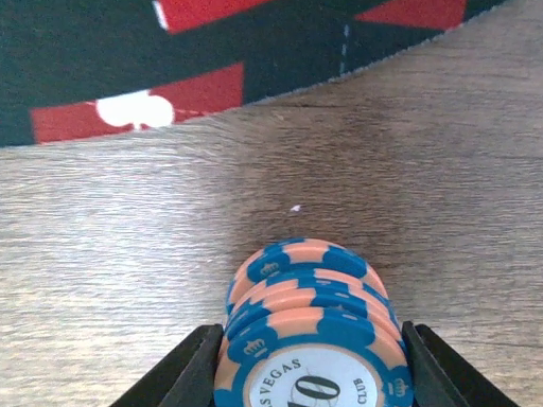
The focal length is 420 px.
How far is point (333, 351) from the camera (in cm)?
7.7
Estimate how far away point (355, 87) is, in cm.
8.8
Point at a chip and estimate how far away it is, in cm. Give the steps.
Position in the image: (313, 379)
Opposite edges: (215, 380), (410, 380)
Size in pixels = 410 − 215 = 195 px
True size ≈ 3.7 cm
Distance from the camera = focal length × true size ÷ size in pixels = 420 × 3.7 ÷ 195 = 8.0 cm
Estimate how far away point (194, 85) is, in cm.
8.5
